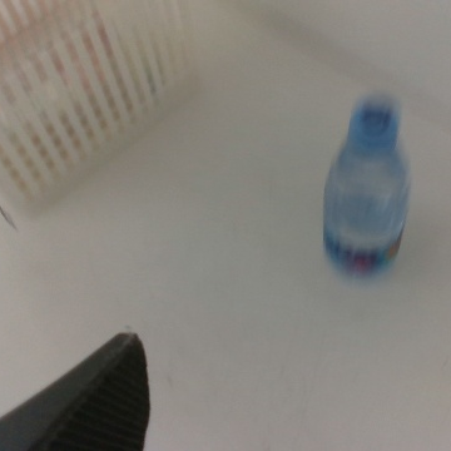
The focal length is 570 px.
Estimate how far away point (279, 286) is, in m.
0.491
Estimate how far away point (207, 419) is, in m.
0.432
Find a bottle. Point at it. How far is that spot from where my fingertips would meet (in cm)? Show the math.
Where the fingertips would meet: at (320, 375), depth: about 11.9 cm
Bottle: at (365, 202), depth: about 40.0 cm
Forward = object depth - fingertip depth = 40.0 - 11.9 = 28.1 cm
Right of the fingertips: about 4.7 cm
Down from the fingertips: about -4.7 cm
Straight-line distance = sqrt(forward^2 + right^2 + down^2) = sqrt(28.1^2 + 4.7^2 + (-4.7)^2) = 28.9 cm
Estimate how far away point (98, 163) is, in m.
0.561
